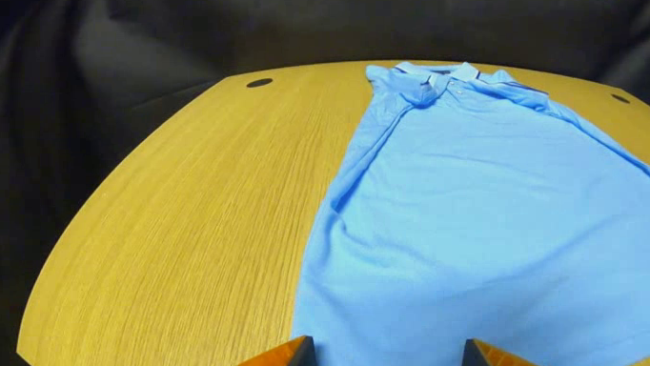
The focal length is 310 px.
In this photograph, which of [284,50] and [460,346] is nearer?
[460,346]

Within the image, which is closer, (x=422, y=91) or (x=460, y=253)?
(x=460, y=253)

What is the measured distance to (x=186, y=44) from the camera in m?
0.616

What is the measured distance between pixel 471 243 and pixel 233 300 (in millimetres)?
155

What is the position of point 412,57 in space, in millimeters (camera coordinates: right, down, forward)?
(177, -329, 618)

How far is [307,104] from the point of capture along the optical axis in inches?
16.62

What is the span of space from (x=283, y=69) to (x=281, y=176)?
49.0 cm

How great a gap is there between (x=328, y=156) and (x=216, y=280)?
16.2 centimetres

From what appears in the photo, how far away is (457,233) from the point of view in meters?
0.183

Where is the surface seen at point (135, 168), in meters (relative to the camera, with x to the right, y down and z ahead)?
(-0.246, -0.032, 0.339)

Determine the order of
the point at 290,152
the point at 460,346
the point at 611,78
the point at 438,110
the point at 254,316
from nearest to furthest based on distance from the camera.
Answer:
1. the point at 460,346
2. the point at 254,316
3. the point at 290,152
4. the point at 438,110
5. the point at 611,78

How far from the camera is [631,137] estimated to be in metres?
0.278

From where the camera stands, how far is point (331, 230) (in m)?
0.201

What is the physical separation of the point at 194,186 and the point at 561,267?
1.023ft

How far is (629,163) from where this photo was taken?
0.700 ft

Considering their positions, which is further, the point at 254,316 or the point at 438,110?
the point at 438,110

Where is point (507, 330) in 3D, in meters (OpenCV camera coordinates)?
(0.092, 0.085, 0.119)

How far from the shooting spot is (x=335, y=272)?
172 millimetres

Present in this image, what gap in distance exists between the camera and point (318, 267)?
0.576 feet

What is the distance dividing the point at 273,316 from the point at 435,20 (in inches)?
26.97

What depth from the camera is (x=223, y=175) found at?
286 mm

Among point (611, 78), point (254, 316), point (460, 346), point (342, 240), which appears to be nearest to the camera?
point (460, 346)

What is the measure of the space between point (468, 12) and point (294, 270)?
0.683 m
